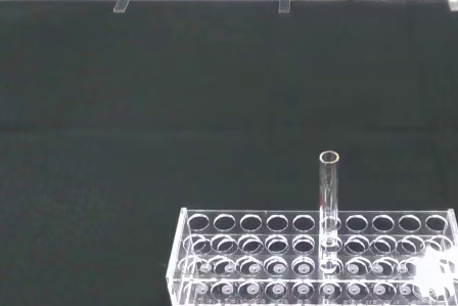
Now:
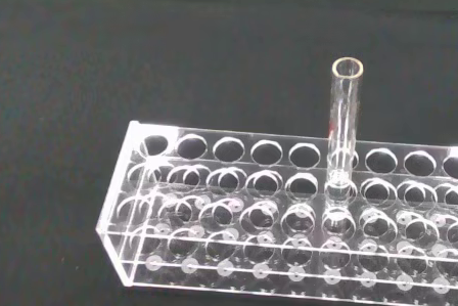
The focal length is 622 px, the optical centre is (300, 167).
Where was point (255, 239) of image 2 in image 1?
[273, 282]
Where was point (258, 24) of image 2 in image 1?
[258, 142]
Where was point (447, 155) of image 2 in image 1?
[401, 216]
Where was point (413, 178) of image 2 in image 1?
[380, 232]
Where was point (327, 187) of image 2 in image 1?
[321, 243]
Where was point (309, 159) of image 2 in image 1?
[307, 225]
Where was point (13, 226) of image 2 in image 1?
[91, 295]
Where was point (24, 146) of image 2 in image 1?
[92, 239]
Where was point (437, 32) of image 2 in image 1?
[390, 140]
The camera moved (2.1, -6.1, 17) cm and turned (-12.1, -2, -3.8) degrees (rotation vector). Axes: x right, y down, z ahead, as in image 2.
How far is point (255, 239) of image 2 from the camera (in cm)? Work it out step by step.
Match in image 1: (273, 282)
Lens distortion: small
With the camera's turn undone = (273, 282) rotated by (12.1, 2, 3.8) degrees = (292, 148)
Shift in y = 148 - 239 = -91 px
Pixels from centre = 148 - 167 = -19 px
Depth = (focal length * move down - pixels from centre * move ahead) / shift = (622 * (-6.1) - (-19) * 17) / (-91) = (-3794.2 - (-323)) / (-91) = -3471.2 / (-91) = 38.1 cm
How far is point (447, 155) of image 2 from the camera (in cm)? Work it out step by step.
Match in image 1: (401, 216)
Lens distortion: small
With the camera's turn undone = (401, 216) rotated by (12.1, 2, 3.8) degrees = (425, 91)
Shift in y = 91 - 155 = -64 px
Pixels from centre = 91 - 167 = -76 px
Depth = (focal length * move down - pixels from centre * move ahead) / shift = (622 * (-6.1) - (-76) * 17) / (-64) = (-3794.2 - (-1292)) / (-64) = -2502.2 / (-64) = 39.1 cm
